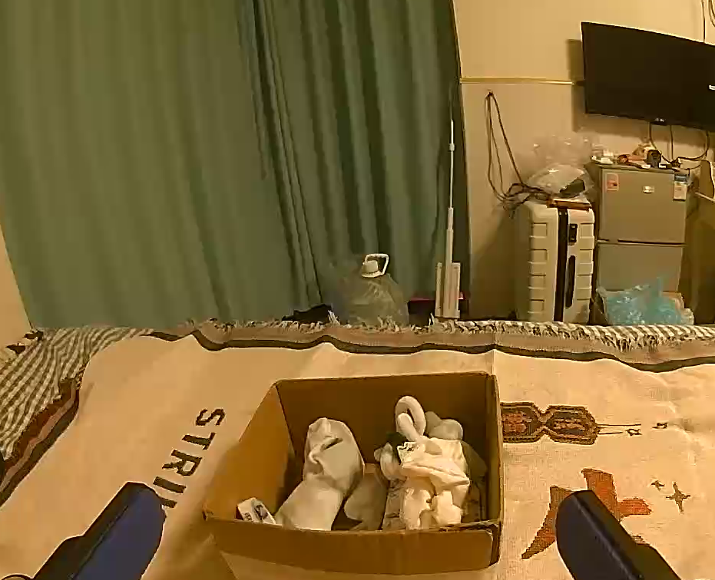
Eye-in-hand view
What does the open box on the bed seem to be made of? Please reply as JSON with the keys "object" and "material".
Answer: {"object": "open box", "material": "cardboard"}
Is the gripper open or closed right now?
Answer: The gripper is open, with its two jaws spread apart.
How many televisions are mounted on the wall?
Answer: Just one
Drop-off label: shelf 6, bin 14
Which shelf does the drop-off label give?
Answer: Shelf 6
Of the two, the brown cardboard box @ (355, 546) and the spot at (154, 180), which is closest to the camera?
Answer: brown cardboard box @ (355, 546)
